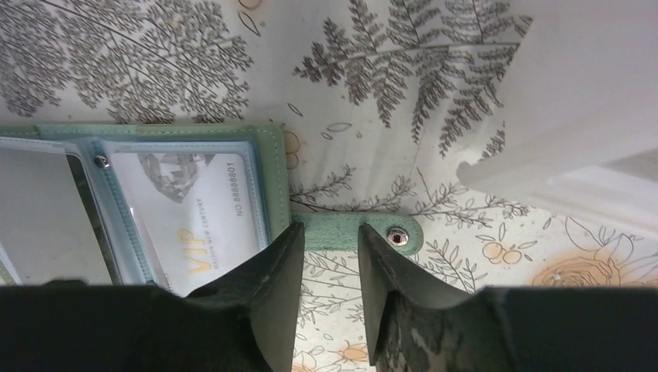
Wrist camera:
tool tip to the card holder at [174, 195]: 2.7 in
